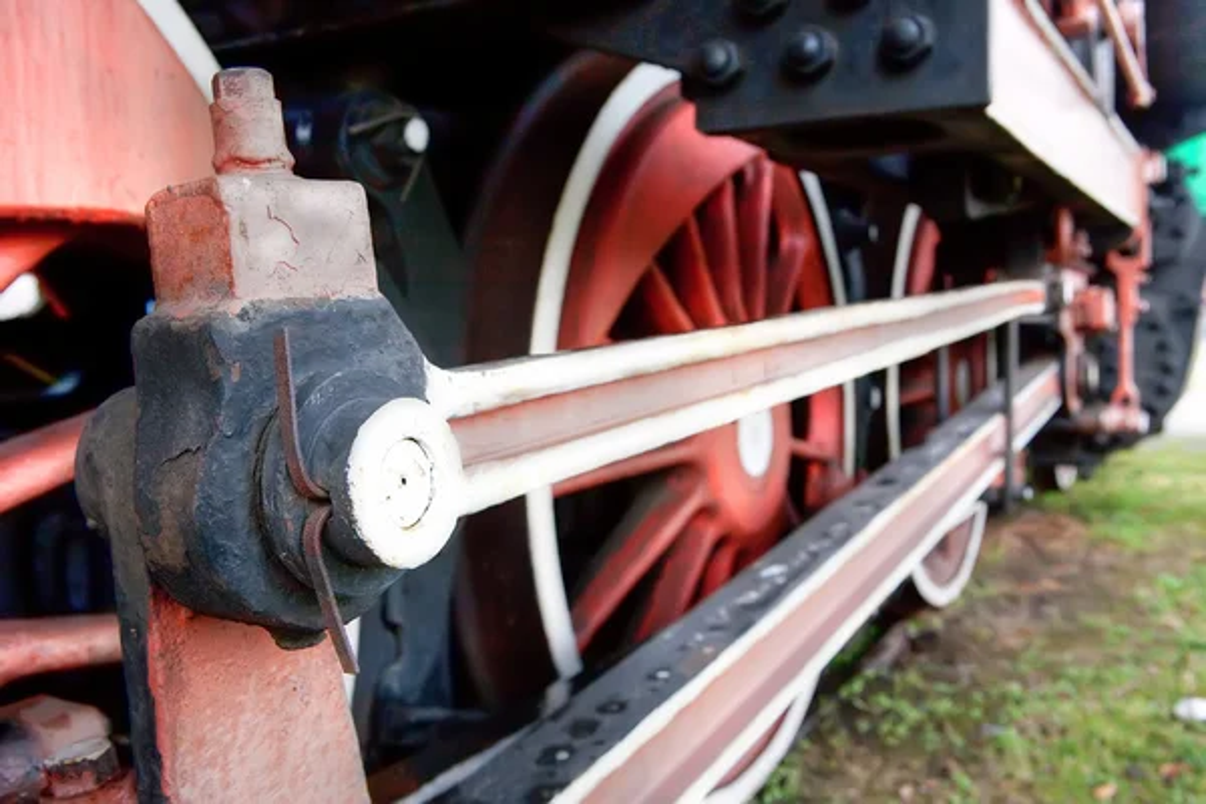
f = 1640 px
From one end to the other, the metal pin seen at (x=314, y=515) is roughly 18.8 centimetres.
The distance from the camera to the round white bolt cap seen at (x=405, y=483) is 90.2 centimetres.
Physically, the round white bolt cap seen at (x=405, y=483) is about 9.3 centimetres in length.
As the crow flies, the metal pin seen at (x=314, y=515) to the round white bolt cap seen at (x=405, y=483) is 5.2 centimetres.
